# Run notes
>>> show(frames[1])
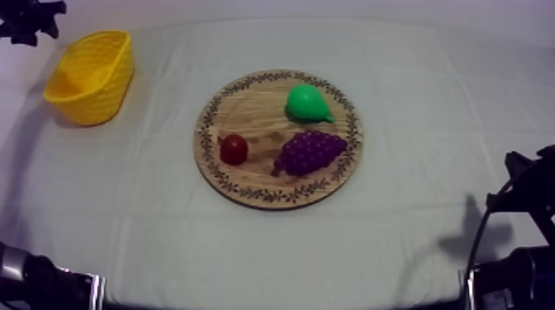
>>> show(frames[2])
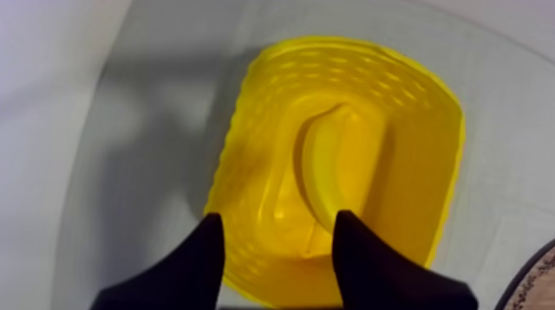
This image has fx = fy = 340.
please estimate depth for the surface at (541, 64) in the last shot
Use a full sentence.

The distance between the lens and the surface at (541, 64) in the last shot is 36 centimetres.

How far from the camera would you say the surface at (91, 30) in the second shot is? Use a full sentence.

The camera depth at the surface at (91, 30) in the second shot is 36 centimetres.

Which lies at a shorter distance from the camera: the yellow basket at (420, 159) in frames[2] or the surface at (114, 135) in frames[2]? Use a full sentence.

Of the two, the yellow basket at (420, 159) in frames[2] and the surface at (114, 135) in frames[2], the one nearest the camera is the yellow basket at (420, 159) in frames[2].

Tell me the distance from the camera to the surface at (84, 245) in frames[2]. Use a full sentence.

The camera depth at the surface at (84, 245) in frames[2] is 37 centimetres.

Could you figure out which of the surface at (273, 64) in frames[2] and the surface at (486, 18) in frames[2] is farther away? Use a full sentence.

When the surface at (273, 64) in frames[2] and the surface at (486, 18) in frames[2] are compared by camera distance, the farther is the surface at (486, 18) in frames[2].

